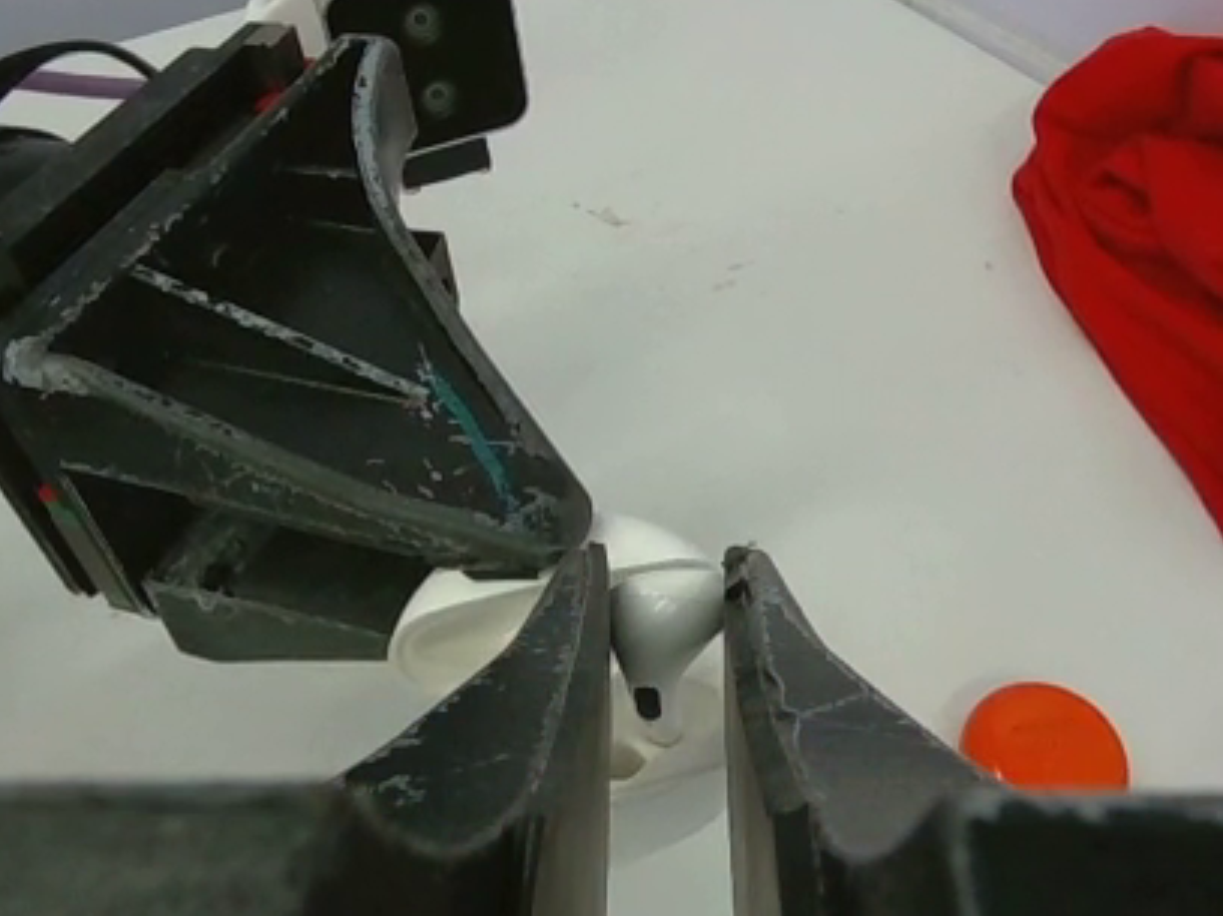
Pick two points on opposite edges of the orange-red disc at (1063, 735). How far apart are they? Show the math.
True size ~ 4.6 cm
Endpoints: (963, 735), (1119, 735)
Apparent size = 1119 - 963 = 156 px
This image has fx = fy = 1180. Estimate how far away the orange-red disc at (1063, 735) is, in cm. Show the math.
Distance from the camera = focal length * true size / apparent size = 1180 * 4.6 / 156 = 34.8 cm
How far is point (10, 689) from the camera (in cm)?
35.3
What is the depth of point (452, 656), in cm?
15.9
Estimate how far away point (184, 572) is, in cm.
18.9
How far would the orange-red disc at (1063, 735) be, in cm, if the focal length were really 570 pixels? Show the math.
Distance from the camera = focal length * true size / apparent size = 570 * 4.6 / 156 = 16.8 cm
